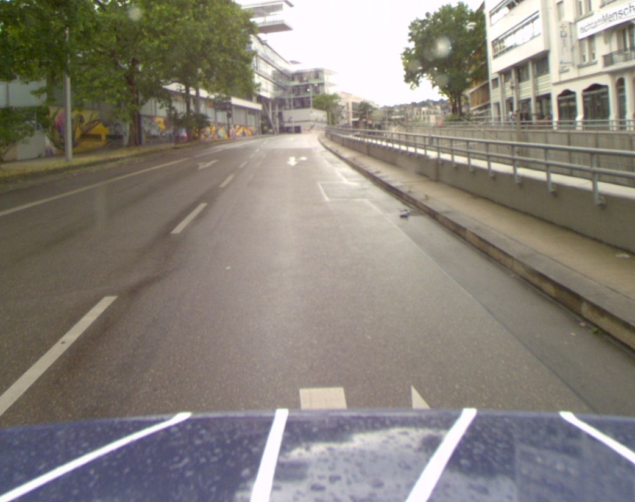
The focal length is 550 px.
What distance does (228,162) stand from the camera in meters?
23.6

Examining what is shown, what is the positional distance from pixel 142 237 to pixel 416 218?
439 centimetres

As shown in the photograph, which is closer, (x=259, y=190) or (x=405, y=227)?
(x=405, y=227)

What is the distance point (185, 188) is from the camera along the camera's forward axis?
48.5 ft

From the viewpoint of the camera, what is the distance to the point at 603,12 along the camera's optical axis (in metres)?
37.4

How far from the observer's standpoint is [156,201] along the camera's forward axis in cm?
1245

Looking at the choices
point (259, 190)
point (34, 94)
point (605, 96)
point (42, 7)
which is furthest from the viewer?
point (605, 96)

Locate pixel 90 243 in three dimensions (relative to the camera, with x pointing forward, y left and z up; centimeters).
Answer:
(837, 346, 13)

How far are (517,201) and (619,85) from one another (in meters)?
35.6

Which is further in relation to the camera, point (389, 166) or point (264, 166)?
point (264, 166)

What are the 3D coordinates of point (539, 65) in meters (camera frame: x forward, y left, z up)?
(49.79, -20.29, 17.03)

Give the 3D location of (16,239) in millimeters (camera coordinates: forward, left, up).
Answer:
(8861, 4903, 199)

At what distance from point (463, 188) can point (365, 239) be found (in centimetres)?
315

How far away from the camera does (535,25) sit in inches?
1853

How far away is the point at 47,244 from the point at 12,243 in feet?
1.90

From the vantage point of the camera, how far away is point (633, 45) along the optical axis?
117 ft

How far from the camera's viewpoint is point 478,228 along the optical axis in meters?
7.70

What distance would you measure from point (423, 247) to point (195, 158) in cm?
2165

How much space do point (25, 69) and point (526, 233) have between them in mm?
21031

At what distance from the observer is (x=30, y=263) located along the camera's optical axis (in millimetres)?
7255

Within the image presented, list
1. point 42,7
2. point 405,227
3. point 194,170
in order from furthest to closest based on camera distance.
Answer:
point 194,170 > point 42,7 > point 405,227

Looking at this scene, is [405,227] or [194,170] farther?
[194,170]

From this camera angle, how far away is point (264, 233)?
8572 millimetres
